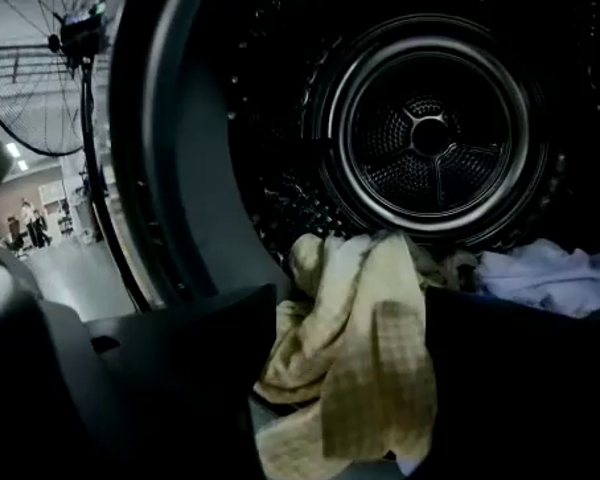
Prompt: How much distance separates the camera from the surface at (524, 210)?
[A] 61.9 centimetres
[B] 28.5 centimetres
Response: [B]

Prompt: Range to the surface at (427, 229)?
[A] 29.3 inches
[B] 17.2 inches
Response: [B]

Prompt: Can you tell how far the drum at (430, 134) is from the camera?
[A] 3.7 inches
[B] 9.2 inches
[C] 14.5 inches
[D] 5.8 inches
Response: [C]

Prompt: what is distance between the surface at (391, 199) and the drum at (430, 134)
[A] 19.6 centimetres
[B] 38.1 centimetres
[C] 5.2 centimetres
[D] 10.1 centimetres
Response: [A]

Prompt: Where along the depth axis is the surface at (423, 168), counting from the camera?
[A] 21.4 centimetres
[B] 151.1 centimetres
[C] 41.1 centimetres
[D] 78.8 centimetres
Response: [C]

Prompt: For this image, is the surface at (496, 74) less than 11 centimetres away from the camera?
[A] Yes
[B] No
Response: [B]

